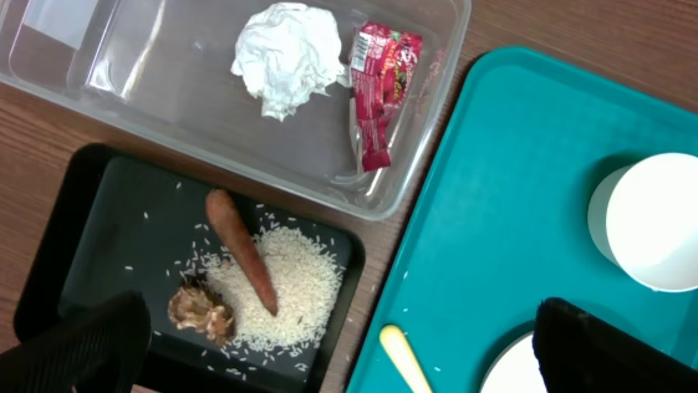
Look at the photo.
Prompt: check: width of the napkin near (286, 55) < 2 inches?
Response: No.

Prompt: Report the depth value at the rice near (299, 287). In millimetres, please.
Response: 381 millimetres.

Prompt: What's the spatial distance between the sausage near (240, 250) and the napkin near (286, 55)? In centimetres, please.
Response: 17.6 centimetres.

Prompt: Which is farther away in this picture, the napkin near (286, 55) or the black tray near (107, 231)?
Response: The black tray.

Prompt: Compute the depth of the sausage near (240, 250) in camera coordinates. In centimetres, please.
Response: 36.3 centimetres.

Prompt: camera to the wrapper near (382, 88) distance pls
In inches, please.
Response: 14.8 inches.

